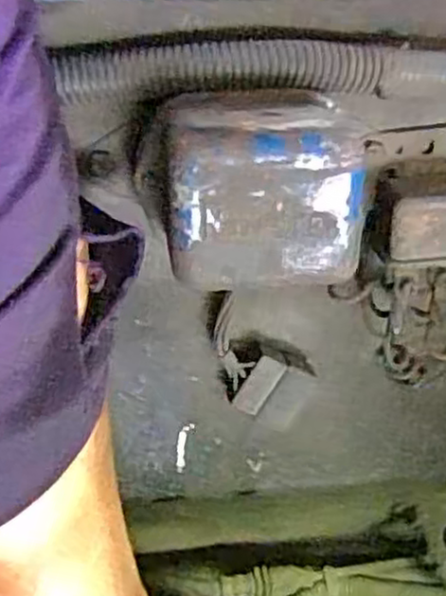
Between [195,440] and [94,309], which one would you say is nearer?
[94,309]

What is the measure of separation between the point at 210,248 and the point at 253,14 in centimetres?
9.7

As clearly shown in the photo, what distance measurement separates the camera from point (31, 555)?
24.2 cm

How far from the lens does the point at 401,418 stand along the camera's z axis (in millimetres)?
354

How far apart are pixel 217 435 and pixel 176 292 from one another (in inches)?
2.98

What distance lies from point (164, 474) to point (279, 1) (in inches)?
8.77

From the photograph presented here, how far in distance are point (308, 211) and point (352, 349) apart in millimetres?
127

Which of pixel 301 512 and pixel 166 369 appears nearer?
pixel 166 369

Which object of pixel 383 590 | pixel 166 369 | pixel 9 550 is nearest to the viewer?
pixel 9 550

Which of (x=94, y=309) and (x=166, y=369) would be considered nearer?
(x=94, y=309)

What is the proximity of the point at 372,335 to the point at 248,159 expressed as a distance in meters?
0.147

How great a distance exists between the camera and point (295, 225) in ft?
0.745

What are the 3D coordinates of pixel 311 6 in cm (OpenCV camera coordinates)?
(3.3, -10.9, 25.6)

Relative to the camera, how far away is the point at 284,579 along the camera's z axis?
42.2cm

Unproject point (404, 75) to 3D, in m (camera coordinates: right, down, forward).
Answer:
(0.068, -0.084, 0.261)

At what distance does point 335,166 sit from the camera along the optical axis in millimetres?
220

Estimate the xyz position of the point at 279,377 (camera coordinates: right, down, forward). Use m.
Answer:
(0.025, 0.034, 0.319)

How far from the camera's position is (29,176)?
0.213 m

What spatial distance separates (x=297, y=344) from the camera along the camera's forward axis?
1.085 feet

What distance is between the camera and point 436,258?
11.47 inches

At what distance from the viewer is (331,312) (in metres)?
0.326

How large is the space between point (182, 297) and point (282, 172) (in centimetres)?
11.2

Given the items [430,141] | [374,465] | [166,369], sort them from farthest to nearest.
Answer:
1. [374,465]
2. [166,369]
3. [430,141]
